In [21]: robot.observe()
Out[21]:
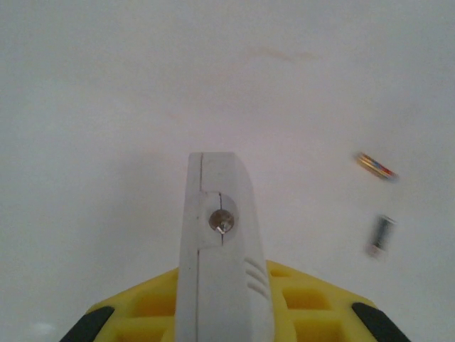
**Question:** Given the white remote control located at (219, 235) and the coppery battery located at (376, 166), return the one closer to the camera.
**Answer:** the white remote control

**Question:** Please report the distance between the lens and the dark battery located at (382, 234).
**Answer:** 0.271 m

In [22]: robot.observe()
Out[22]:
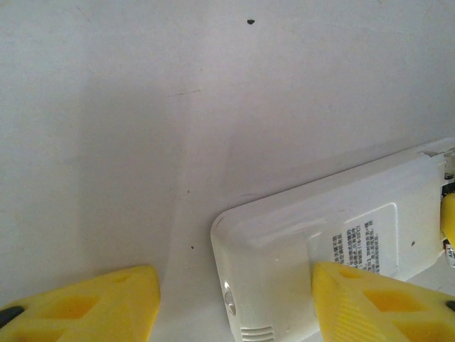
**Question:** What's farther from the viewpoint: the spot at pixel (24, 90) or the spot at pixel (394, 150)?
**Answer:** the spot at pixel (394, 150)

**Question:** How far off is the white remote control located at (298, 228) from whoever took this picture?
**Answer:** 0.084 m

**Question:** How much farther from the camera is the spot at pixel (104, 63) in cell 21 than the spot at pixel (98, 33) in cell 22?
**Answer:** 0.126 m

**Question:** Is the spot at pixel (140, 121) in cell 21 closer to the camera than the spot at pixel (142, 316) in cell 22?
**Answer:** nope

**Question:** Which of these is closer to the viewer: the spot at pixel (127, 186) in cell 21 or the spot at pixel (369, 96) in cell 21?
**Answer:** the spot at pixel (127, 186) in cell 21

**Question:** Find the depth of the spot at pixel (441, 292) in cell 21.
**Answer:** 0.295 m

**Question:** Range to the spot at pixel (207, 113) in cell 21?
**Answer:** 0.220 m

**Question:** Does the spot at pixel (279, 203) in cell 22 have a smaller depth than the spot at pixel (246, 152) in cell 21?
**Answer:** yep

